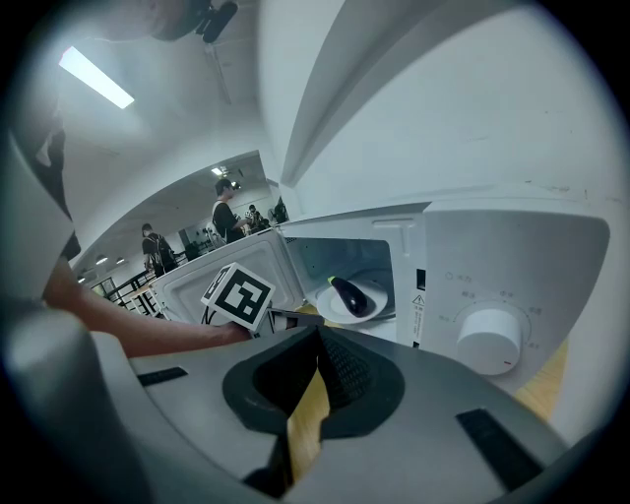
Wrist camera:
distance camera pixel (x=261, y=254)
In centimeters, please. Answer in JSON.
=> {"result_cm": 35.1}
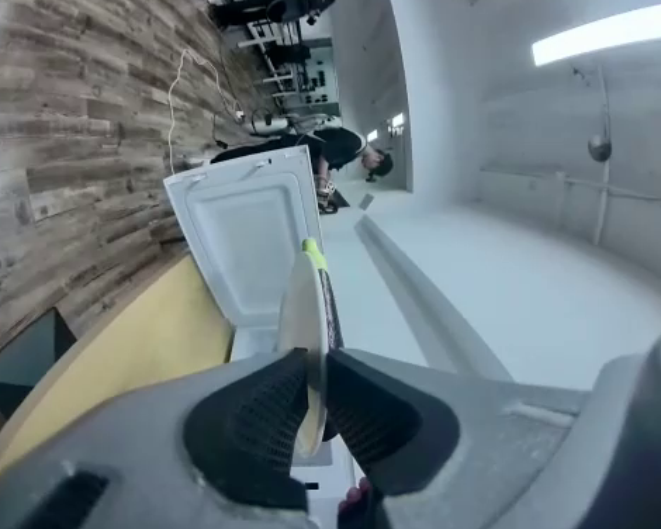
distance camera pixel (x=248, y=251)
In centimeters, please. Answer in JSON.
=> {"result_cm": 37.6}
